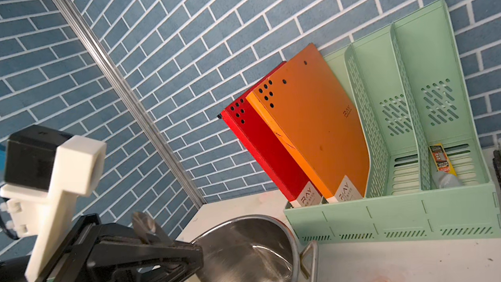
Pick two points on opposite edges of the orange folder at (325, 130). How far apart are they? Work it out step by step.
Actual span: about 26.7 cm
Opposite edges: (278, 69), (366, 183)
Span in the image = sqrt((366 - 278)^2 + (183 - 69)^2) = 144 px
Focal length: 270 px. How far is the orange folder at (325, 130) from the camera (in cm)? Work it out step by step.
Distance = focal length * actual span / span in the image = 270 * 26.7 / 144 = 50.1 cm
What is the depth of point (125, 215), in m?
0.86
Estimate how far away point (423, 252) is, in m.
0.42
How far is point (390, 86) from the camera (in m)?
0.53
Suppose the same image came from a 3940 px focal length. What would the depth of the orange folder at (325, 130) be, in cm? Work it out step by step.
Distance = focal length * actual span / span in the image = 3940 * 26.7 / 144 = 730.5 cm
